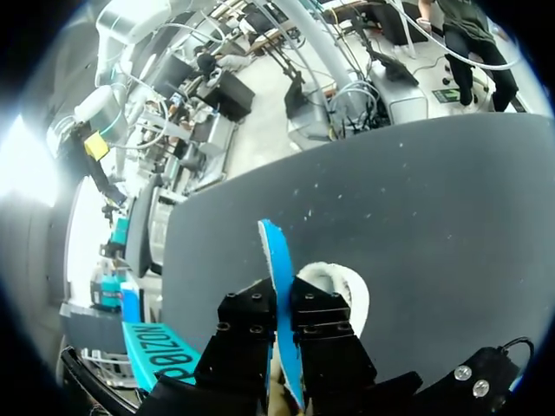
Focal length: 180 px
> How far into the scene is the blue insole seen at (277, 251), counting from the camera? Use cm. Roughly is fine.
11 cm
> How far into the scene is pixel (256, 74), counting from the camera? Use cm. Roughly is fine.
234 cm
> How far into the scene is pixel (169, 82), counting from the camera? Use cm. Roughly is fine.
140 cm
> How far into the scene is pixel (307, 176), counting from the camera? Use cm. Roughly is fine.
25 cm
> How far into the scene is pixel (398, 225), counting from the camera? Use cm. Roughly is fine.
16 cm
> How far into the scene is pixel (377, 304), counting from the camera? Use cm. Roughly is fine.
15 cm
